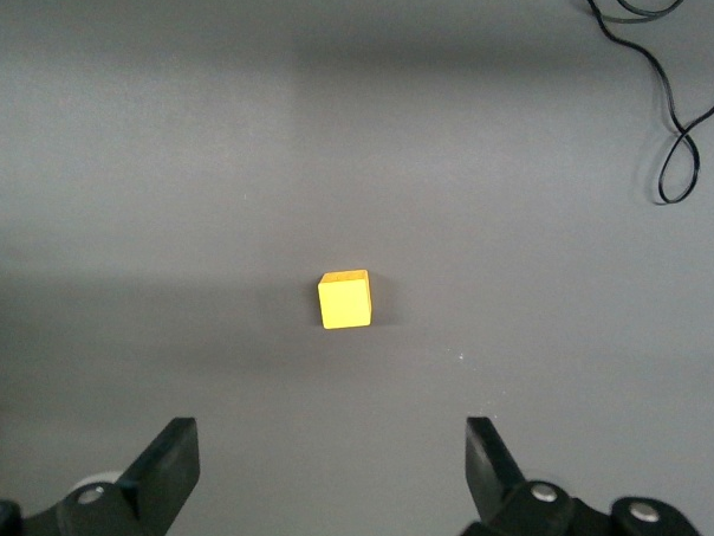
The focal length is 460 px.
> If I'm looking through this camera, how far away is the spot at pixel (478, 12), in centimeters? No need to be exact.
47 centimeters
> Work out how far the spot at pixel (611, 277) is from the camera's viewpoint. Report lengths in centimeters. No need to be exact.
51 centimeters
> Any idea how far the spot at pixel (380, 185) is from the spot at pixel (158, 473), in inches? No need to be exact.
17 inches
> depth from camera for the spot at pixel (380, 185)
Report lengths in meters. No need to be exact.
0.51 meters
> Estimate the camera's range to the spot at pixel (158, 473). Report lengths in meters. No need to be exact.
0.12 meters
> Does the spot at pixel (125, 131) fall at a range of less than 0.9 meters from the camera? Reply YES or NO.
YES
